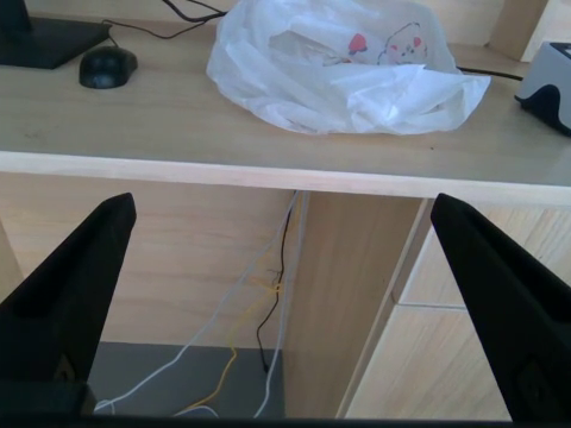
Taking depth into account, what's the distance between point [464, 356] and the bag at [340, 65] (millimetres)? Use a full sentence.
Measured point to point, point [464, 356] and the bag at [340, 65] are 342 mm apart.
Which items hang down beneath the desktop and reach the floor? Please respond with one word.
Cables
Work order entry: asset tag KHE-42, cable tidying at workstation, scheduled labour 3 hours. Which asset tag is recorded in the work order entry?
KHE-42
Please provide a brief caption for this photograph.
Robot gripper facing a cluttered desk
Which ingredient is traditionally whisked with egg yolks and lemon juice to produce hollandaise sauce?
Melted butter
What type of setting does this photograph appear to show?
An office-style workspace
